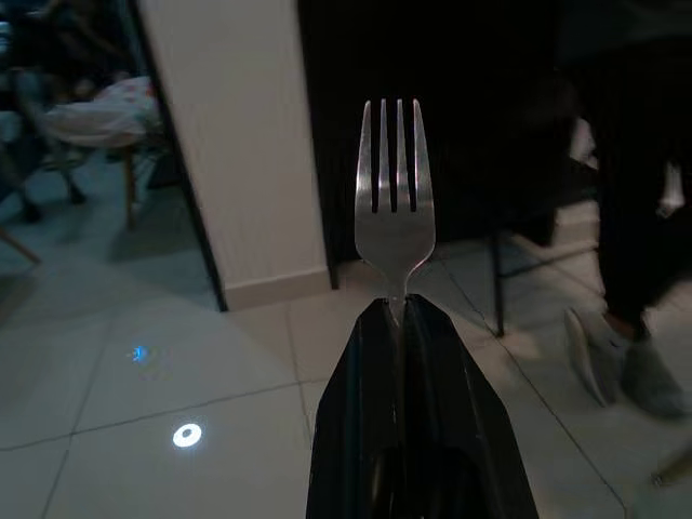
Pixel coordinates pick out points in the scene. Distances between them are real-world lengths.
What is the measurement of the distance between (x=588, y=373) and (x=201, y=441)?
848 millimetres

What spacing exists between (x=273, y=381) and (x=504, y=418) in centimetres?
106.9

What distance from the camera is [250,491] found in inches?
33.83

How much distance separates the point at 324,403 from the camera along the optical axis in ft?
0.25

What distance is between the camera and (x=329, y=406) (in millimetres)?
75

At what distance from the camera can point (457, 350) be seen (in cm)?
8.0

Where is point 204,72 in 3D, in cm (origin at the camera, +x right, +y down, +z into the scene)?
(-31.8, -39.9, 96.1)

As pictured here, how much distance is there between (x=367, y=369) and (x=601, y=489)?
0.97 meters

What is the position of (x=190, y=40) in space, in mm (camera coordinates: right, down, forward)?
(-335, -452, 921)

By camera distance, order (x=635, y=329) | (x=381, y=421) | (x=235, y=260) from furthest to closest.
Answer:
(x=235, y=260)
(x=635, y=329)
(x=381, y=421)

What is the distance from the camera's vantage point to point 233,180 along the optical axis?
1112mm

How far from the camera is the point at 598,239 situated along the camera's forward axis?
94.7 centimetres

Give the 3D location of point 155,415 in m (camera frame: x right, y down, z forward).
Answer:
(-0.457, 0.381, 1.023)

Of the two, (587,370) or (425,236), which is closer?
(425,236)

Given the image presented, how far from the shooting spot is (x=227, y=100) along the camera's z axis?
3.286 feet

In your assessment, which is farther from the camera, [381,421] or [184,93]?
[184,93]

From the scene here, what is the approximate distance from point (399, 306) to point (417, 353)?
2.2 centimetres

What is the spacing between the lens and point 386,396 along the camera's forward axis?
0.230ft

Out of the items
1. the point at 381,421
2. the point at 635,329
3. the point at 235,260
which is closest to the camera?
the point at 381,421

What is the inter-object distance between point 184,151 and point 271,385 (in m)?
0.60

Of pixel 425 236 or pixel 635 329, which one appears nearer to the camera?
pixel 425 236

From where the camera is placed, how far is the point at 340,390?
0.07 metres
